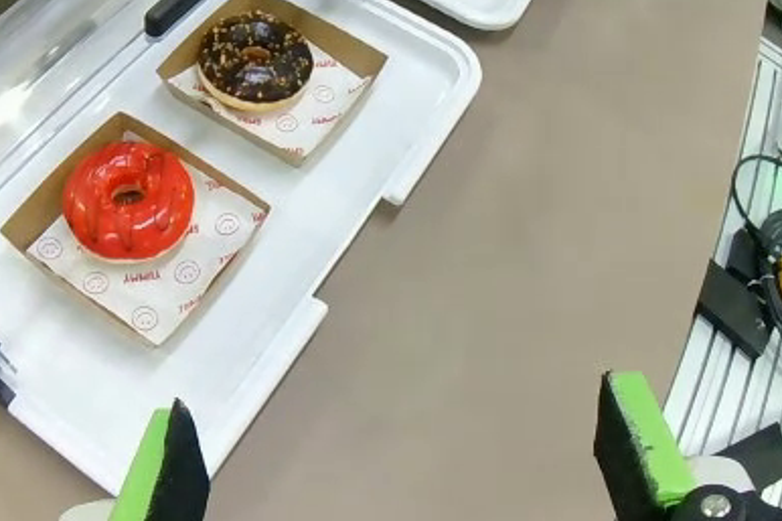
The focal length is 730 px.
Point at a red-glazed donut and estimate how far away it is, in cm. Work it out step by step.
Location: (128, 195)
Endpoints: (63, 201), (193, 201)
Span in pixels = 193 − 63 = 130 px
Actual span ≈ 9.1 cm
Distance = focal length × actual span / span in pixels = 730 × 9.1 / 130 = 51.1 cm
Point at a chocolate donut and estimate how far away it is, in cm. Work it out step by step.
Location: (256, 59)
Endpoints: (199, 60), (313, 60)
Span in pixels = 313 − 199 = 114 px
Actual span ≈ 9.2 cm
Distance = focal length × actual span / span in pixels = 730 × 9.2 / 114 = 58.9 cm
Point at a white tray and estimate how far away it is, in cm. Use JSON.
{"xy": [88, 382], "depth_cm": 45.2}
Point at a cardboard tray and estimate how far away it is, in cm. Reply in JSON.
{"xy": [359, 57], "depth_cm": 60.7}
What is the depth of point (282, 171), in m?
0.55
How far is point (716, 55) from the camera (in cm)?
71.9
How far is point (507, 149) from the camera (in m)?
0.61
